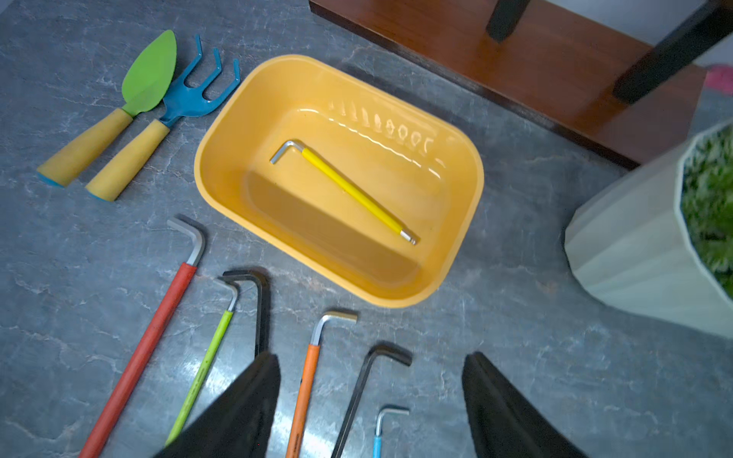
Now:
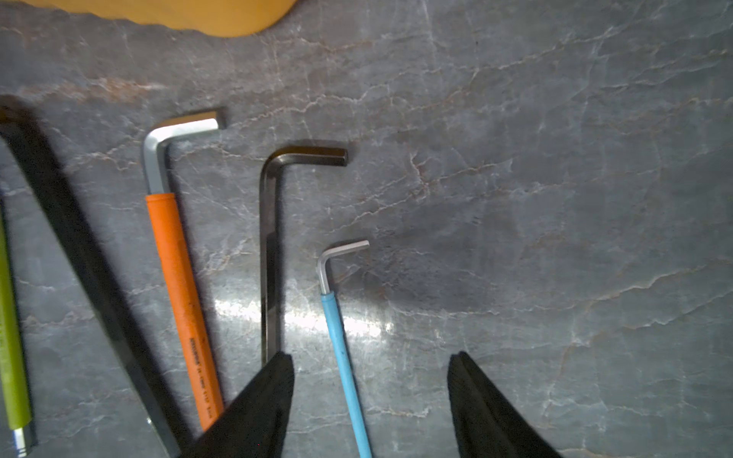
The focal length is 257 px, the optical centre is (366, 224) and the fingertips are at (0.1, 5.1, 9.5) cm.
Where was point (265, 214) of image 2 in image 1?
[361, 374]
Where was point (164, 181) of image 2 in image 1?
[319, 337]
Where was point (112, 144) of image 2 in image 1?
[299, 308]
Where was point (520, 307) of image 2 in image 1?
out of view
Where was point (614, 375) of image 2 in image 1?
out of view
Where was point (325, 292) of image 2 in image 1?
[377, 434]
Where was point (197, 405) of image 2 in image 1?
out of view
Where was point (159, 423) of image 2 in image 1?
out of view
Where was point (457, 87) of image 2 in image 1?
[471, 346]
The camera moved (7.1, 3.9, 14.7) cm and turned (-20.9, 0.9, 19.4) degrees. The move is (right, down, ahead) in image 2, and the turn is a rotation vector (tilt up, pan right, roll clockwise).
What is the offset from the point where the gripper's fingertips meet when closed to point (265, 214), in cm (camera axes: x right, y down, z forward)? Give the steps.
In image 1: (361, 374)
Lens distortion: small
Without the rotation = (361, 374) rotated by (20.9, -0.9, -19.4) degrees = (387, 263)
Parallax in x = 387 - 265 = 122 px
Pixels from centre = 387 - 366 = 21 px
Depth = (focal length * move right - pixels from centre * move ahead) / parallax = (257 * 7.1 - 21 * 14.7) / 122 = (1824.7 - 308.7) / 122 = 1516 / 122 = 12.4 cm
Right of the camera = (x - centre x) * depth / focal length = (265 - 366) * 12.4 / 257 = -4.9 cm
Down from the camera = (y - centre y) * depth / focal length = (214 - 224) * 12.4 / 257 = -0.5 cm
From the fingertips = (right, down, depth) - fingertips = (-4.9, -0.5, 12.4) - (0.1, 5.1, 9.5) = (-5.0, -5.6, 2.9) cm
Between the fingers? no
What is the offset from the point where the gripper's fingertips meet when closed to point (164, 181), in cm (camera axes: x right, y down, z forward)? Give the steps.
In image 1: (319, 337)
Lens distortion: small
Without the rotation = (319, 337) rotated by (20.9, -0.9, -19.4) degrees = (341, 247)
Parallax in x = 341 - 164 = 177 px
Pixels from centre = 341 - 366 = -25 px
Depth = (focal length * move right - pixels from centre * move ahead) / parallax = (257 * 7.1 - (-25) * 14.7) / 177 = (1824.7 - (-367.5)) / 177 = 2192.2 / 177 = 12.4 cm
Right of the camera: about -9.8 cm
Down from the camera: about -1.9 cm
From the fingertips = (right, down, depth) - fingertips = (-9.8, -1.9, 12.4) - (0.1, 5.1, 9.5) = (-9.9, -7.0, 2.9) cm
Between the fingers? no
